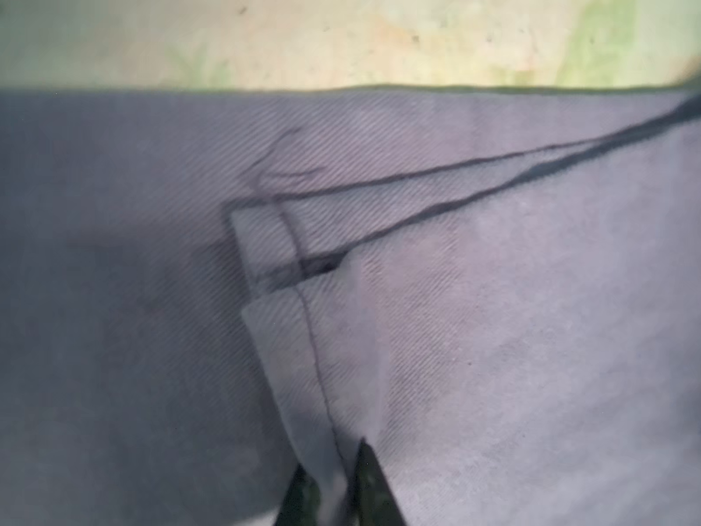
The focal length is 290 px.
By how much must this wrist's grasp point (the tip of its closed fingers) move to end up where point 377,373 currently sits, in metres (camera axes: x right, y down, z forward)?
(0.013, -0.022, 0.005)

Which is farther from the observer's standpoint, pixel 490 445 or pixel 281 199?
pixel 490 445

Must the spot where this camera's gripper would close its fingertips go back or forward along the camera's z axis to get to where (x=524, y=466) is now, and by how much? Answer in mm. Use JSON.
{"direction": "forward", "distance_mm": 25}

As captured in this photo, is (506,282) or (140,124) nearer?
(140,124)

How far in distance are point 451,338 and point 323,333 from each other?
47mm

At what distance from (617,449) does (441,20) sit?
177 millimetres

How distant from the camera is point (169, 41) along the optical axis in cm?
7.5

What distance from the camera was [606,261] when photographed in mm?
119

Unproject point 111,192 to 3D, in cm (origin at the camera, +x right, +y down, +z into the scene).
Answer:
(-6.2, -1.7, 7.4)

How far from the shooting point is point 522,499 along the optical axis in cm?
11.9

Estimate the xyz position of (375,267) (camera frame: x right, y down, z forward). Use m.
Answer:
(0.008, 0.002, 0.091)

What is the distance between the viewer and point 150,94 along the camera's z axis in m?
0.075

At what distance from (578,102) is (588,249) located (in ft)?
0.170

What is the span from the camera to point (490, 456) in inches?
4.40

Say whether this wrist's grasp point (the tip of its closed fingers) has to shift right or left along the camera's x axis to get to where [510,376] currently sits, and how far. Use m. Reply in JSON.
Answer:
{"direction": "right", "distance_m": 0.064}

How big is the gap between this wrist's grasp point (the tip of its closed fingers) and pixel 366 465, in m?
0.016

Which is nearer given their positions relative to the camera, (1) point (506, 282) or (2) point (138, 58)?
(2) point (138, 58)

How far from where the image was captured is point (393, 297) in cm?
9.5

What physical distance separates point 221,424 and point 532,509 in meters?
0.131

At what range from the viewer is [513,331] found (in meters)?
0.109

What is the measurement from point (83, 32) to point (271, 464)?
4.69 inches

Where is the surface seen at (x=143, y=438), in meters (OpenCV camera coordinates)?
(-0.059, 0.047, 0.080)

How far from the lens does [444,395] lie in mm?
104

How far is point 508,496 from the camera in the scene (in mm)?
116

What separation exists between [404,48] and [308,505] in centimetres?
12.1
